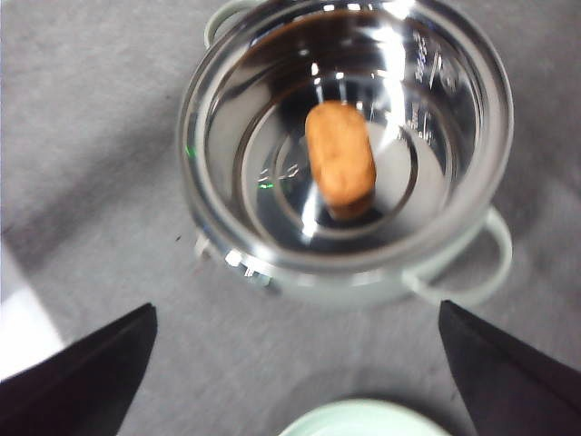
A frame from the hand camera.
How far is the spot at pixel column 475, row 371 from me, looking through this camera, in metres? approx. 0.102 metres
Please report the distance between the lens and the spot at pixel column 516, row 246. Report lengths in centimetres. approx. 37.1 centimetres
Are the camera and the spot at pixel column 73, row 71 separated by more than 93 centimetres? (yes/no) no
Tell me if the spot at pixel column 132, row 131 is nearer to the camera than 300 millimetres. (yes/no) no
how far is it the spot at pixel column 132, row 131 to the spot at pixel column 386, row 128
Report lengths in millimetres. approx. 298 millimetres
